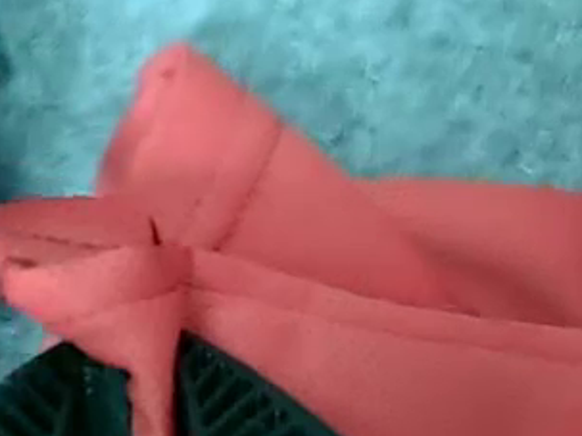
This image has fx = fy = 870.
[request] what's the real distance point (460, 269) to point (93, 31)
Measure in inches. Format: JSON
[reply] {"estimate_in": 2.7}
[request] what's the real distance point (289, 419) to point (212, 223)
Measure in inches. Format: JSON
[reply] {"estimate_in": 1.4}
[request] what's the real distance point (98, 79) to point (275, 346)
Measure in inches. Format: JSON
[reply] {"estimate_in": 2.0}
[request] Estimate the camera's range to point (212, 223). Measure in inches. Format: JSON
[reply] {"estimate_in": 5.2}
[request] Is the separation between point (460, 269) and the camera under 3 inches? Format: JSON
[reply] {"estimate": false}
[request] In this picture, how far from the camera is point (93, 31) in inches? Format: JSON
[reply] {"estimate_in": 5.4}
